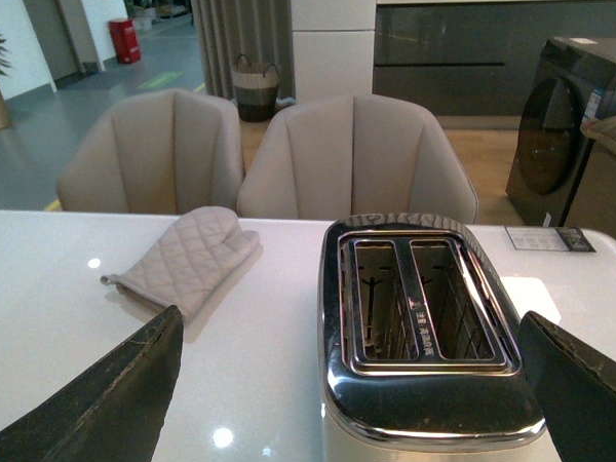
Q: what is distance between the point at (x=556, y=402) and the toaster at (x=429, y=391)
[mm] No need to be exact.
A: Approx. 188 millimetres.
Q: In this image, which is closer: the point at (x=65, y=321) or the point at (x=412, y=457)?
A: The point at (x=412, y=457).
Q: What's the distance from my viewpoint to the point at (x=370, y=247) in mm? No need to be exact.
A: Approx. 399 millimetres.
